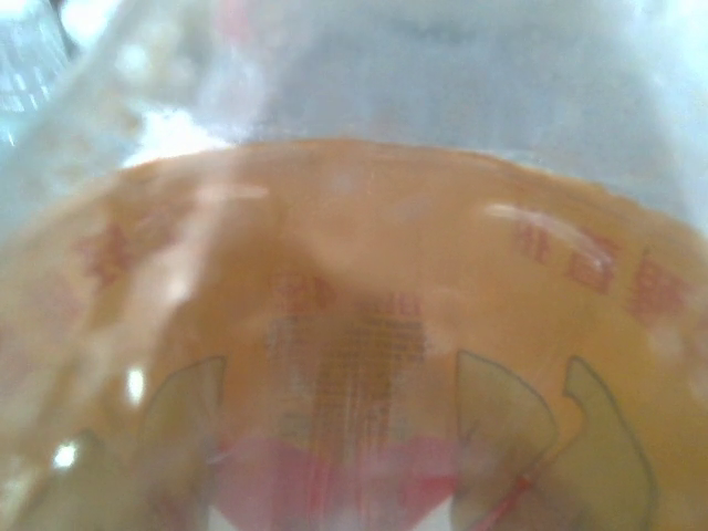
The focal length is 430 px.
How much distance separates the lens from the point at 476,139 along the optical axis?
0.28m

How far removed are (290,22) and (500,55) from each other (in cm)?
14.8

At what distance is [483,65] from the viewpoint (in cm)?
29.9

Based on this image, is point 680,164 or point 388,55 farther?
point 680,164

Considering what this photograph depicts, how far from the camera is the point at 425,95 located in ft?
0.92

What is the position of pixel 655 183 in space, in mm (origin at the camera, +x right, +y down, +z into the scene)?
(209, -55, 301)

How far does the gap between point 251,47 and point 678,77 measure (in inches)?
12.95

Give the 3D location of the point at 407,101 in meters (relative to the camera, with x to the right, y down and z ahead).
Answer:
(0.031, -0.103, 0.276)

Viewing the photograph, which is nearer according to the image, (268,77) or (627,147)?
(268,77)

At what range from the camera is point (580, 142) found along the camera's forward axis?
29.7 centimetres

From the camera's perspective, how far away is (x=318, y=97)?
262mm

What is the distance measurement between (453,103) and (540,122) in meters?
0.06

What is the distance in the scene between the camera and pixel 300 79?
0.26 meters

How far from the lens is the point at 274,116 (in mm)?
252

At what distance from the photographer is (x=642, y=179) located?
0.30 m

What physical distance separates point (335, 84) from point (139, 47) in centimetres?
11.4

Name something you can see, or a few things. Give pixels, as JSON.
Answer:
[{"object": "amber bottle", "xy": [354, 333]}]

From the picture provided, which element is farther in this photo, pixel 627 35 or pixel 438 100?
pixel 627 35
